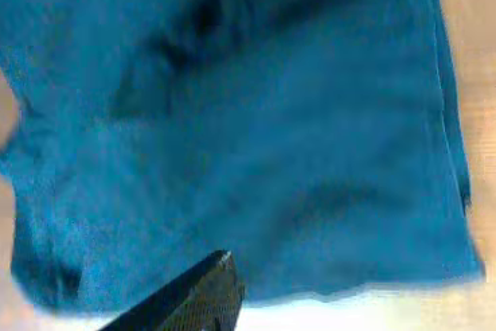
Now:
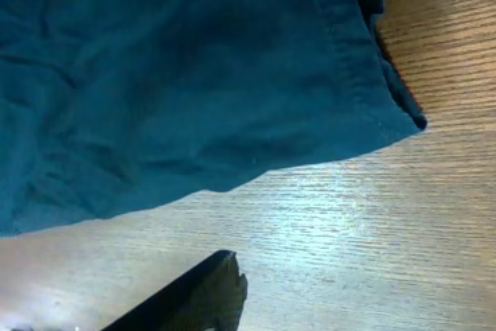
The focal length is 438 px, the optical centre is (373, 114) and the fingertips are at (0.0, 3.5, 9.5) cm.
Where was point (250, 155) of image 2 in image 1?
[357, 275]
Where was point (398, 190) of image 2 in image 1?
[455, 316]
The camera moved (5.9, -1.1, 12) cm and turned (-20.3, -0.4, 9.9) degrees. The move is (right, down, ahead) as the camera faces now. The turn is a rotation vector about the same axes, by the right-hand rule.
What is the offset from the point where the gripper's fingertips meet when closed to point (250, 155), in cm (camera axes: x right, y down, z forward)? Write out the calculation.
In image 1: (357, 275)
Lens distortion: small
Without the rotation = (357, 275) rotated by (20.3, 0.4, -9.9) degrees = (374, 114)
Disparity in x = 374 − 250 = 124 px
Pixels from centre = 374 − 373 = 1 px
Depth = (focal length × move right − pixels from centre × move ahead) ÷ disparity = (438 × 5.9 − 1 × 12) ÷ 124 = (2584.2 − 12) ÷ 124 = 2572.2 ÷ 124 = 20.7 cm
Right of the camera = (x − centre x) × depth ÷ focal length = (250 − 373) × 20.7 ÷ 438 = -5.8 cm
Down from the camera = (y − centre y) × depth ÷ focal length = (155 − 114) × 20.7 ÷ 438 = 1.9 cm
From the fingertips = (right, down, depth) − fingertips = (-5.8, 1.9, 20.7) − (0.0, 3.5, 9.5) = (-5.8, -1.6, 11.2) cm
Between the fingers? no
